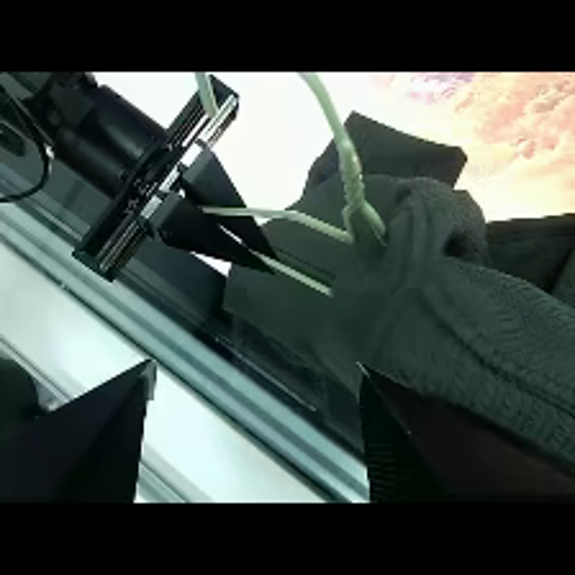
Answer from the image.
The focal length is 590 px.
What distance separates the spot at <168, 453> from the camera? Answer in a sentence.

The spot at <168, 453> is at a depth of 21.7 in.

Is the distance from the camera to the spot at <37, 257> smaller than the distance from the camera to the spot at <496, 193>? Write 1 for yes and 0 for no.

0

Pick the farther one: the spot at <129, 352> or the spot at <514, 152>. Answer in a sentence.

Between the spot at <129, 352> and the spot at <514, 152>, the one lying at greater depth is the spot at <129, 352>.

